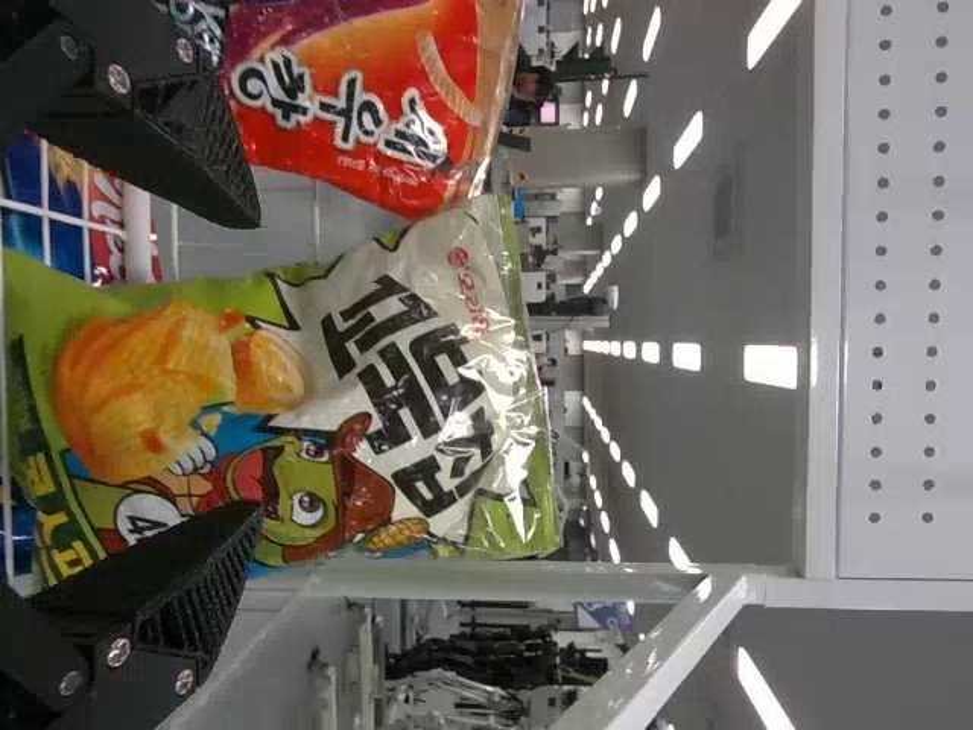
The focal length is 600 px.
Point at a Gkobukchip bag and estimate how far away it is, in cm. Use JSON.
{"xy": [350, 396], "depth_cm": 24.0}
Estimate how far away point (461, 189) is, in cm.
28.7
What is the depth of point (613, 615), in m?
5.546
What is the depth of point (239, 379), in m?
0.237
